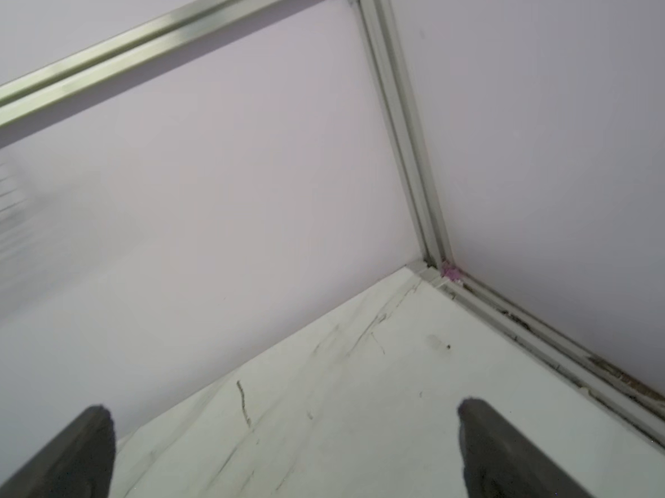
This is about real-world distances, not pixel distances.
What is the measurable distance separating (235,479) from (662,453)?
34.7 centimetres

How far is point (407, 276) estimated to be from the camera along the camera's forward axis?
553mm

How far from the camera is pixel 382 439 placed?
38.4 centimetres

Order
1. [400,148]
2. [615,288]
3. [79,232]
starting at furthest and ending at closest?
[400,148] → [79,232] → [615,288]

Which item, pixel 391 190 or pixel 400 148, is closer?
pixel 400 148

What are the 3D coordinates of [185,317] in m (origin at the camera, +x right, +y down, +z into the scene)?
(-0.192, 0.082, 0.482)

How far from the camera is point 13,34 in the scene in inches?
11.83

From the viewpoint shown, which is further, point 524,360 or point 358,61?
point 358,61

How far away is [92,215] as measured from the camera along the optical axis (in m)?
0.39

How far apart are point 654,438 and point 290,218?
0.38m

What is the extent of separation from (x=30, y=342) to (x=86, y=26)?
33.9cm

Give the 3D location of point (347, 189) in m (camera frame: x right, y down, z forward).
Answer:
(0.018, -0.078, 0.517)

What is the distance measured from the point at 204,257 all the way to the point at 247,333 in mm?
124

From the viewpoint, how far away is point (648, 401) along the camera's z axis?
1.255 feet

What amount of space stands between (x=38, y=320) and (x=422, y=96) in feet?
1.68

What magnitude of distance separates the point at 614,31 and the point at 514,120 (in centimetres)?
10.6

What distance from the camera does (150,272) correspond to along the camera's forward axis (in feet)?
1.45

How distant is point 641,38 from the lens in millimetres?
245

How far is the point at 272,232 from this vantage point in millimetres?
492

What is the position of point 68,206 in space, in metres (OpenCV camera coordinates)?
(-0.291, -0.043, 0.379)

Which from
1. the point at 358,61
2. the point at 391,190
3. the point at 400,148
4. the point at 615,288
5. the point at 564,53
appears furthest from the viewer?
the point at 391,190

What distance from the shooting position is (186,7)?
1.104ft
